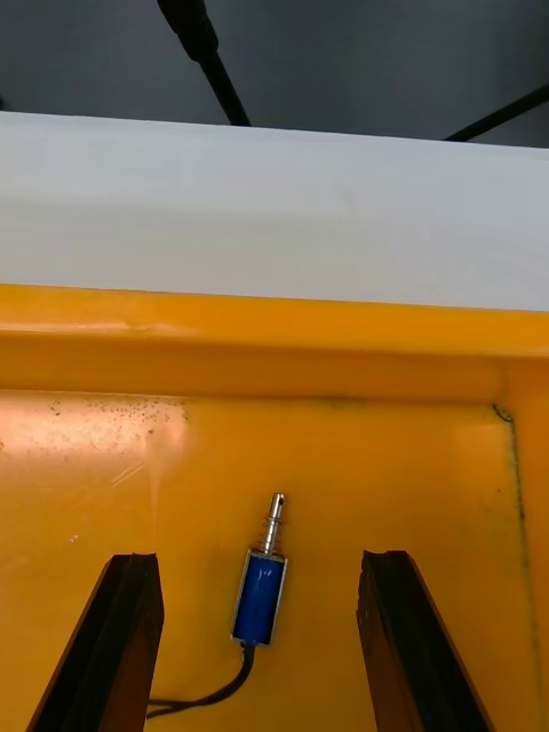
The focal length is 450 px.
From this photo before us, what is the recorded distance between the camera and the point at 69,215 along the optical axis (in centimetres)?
20.8

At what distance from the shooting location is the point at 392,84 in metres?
1.179

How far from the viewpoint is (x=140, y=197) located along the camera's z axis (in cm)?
21.4

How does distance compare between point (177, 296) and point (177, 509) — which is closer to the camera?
point (177, 296)

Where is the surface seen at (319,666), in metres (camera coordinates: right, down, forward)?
(0.021, 0.116, 0.166)

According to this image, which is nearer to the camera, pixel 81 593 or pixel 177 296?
pixel 177 296

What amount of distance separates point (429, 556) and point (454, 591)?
0.016 meters

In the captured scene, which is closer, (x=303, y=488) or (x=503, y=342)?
(x=503, y=342)

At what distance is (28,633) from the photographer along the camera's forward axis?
0.525 feet

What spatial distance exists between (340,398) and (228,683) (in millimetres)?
115

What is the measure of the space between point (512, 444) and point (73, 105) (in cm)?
126.4

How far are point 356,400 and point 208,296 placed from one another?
0.302ft

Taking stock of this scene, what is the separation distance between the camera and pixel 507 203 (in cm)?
23.2

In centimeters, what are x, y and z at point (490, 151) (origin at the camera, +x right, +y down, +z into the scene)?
(12.2, -10.9, 23.9)

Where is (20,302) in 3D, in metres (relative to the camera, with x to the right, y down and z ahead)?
(-0.068, -0.015, 0.125)

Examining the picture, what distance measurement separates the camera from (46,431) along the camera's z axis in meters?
0.179

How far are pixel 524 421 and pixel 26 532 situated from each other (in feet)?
0.675

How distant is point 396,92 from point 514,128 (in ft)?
1.059

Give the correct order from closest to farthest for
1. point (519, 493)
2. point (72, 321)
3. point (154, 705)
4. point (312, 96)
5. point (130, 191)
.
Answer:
point (72, 321), point (154, 705), point (519, 493), point (130, 191), point (312, 96)

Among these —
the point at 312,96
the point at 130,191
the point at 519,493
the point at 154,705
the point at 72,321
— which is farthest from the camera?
the point at 312,96

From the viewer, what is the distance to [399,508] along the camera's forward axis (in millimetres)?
184

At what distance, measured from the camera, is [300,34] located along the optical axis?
118.8cm

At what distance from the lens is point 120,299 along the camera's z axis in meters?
0.128
